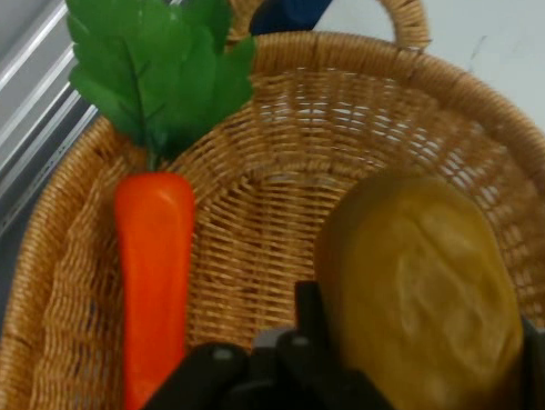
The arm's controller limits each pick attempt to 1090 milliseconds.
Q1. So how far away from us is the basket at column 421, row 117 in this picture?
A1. approximately 14.5 in

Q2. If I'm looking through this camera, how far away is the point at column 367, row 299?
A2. approximately 5.4 in

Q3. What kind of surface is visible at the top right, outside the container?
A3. A plain, pale surface

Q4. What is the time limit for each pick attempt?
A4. Each pick attempt is limited to 1090 milliseconds.

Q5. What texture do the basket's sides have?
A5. A woven wicker texture

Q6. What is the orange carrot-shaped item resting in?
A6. A wicker basket

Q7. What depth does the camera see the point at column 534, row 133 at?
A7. approximately 12.8 in

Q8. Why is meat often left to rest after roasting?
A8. So the juices redistribute

